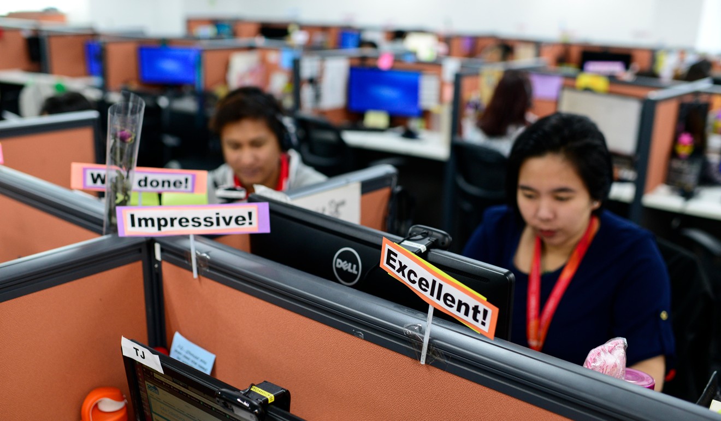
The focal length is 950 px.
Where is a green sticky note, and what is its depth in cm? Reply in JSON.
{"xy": [183, 198], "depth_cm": 163.3}
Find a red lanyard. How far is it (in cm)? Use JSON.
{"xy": [557, 291], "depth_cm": 187.3}
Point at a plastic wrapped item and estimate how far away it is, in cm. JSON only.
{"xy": [608, 358], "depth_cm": 128.0}
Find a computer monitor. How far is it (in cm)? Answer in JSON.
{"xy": [364, 260], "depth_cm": 143.7}
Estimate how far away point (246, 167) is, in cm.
234.3
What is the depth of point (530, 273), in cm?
193.0
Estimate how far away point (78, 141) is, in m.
2.304
